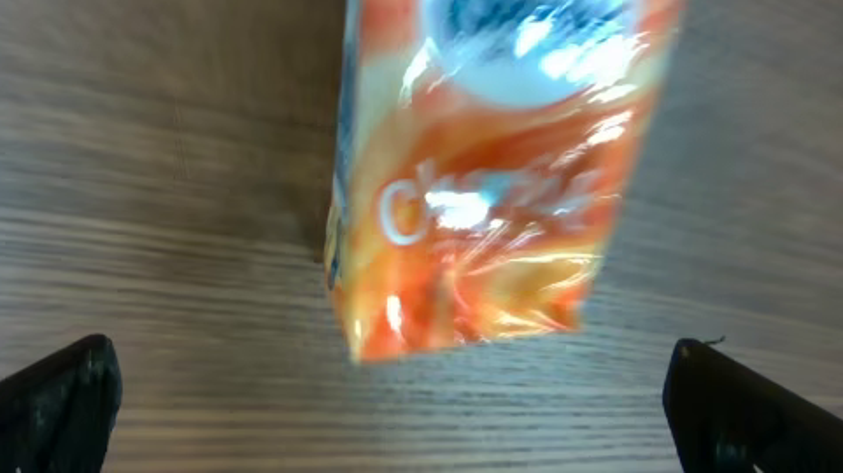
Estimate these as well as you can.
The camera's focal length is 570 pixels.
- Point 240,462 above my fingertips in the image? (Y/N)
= N
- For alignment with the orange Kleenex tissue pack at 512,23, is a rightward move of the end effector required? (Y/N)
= Y
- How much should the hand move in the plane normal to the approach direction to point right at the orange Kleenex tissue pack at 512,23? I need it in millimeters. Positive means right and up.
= 18, 54
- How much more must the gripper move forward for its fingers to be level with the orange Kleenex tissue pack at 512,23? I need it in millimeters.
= 13
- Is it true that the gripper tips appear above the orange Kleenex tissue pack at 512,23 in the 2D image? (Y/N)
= N
